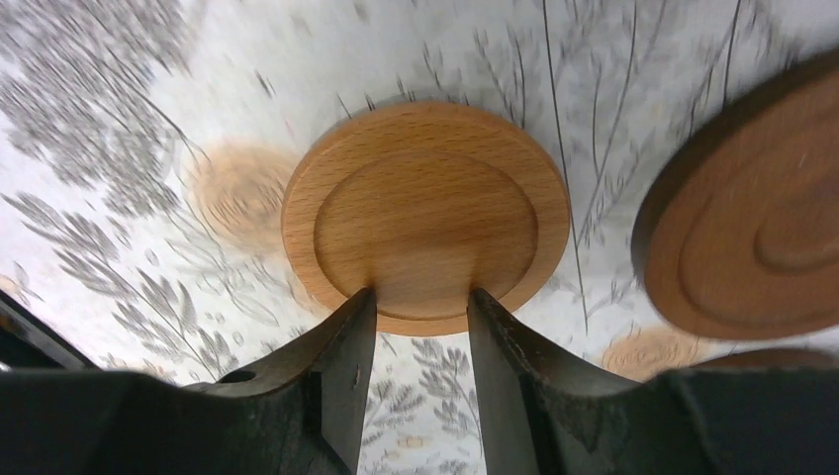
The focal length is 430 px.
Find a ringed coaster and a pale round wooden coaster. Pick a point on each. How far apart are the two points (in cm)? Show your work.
Ringed coaster: pixel (735, 237), depth ≈ 13.3 cm
Pale round wooden coaster: pixel (426, 205), depth ≈ 12.8 cm
Difference in the image plane ≈ 9.8 cm
Depth difference = 13.3 - 12.8 = 0.5 cm
Total distance = √(difference in the image plane² + depth difference²) = √(9.8² + 0.5²) = 9.8 cm
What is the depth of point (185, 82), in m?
0.109
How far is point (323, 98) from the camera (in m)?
0.112
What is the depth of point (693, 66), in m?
0.109
